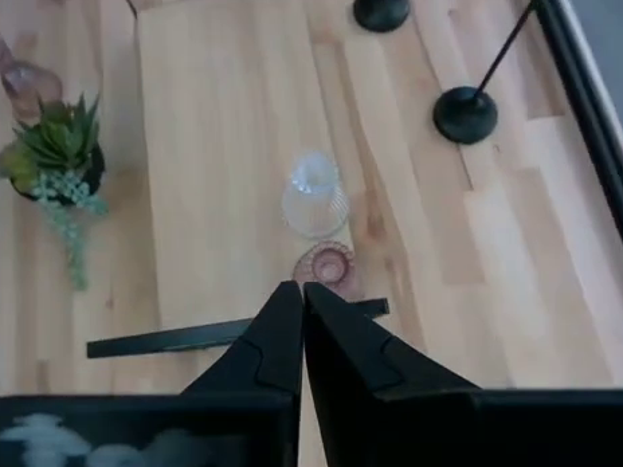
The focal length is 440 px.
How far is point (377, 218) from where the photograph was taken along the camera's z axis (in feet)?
1.59

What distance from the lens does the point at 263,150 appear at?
1.510 feet

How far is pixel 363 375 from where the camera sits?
0.07 m

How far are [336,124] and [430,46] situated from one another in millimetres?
151

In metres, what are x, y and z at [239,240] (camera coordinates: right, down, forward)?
(-0.073, 0.007, 0.436)

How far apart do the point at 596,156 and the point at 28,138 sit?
583mm

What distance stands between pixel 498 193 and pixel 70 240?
0.47 metres

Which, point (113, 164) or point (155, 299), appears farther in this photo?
point (113, 164)

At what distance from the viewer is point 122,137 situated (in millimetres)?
516

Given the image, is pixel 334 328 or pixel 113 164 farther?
pixel 113 164

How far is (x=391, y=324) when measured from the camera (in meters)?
0.46

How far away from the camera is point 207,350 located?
1.477ft

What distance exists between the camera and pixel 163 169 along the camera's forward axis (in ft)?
1.50

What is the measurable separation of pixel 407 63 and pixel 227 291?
34.2 centimetres

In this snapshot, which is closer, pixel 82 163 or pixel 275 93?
pixel 82 163

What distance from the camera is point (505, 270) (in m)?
0.47

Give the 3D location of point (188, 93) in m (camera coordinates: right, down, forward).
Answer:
(-0.139, -0.158, 0.480)
